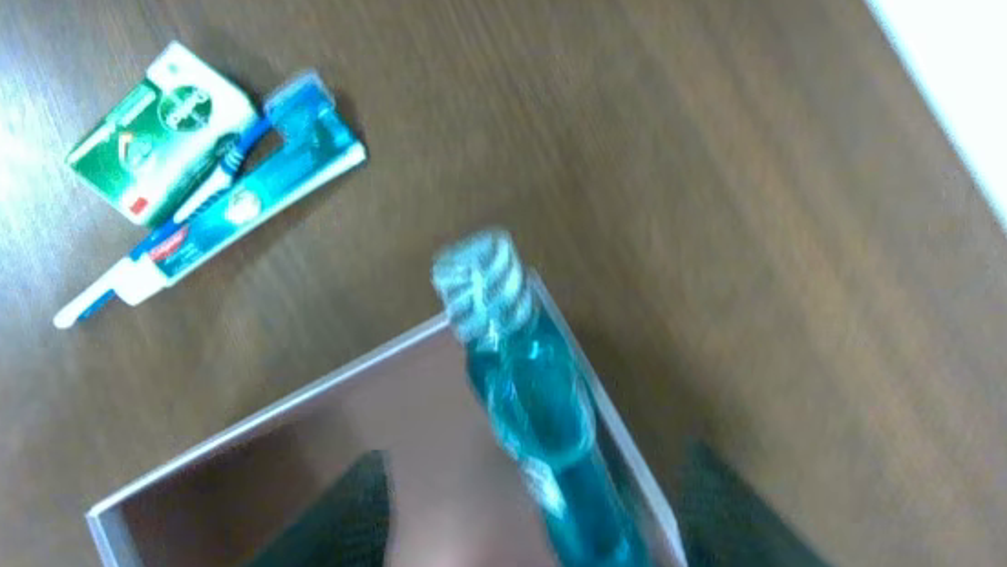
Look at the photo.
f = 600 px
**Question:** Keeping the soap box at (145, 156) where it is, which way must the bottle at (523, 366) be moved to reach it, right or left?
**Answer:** left

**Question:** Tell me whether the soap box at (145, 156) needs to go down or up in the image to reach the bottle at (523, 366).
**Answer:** down

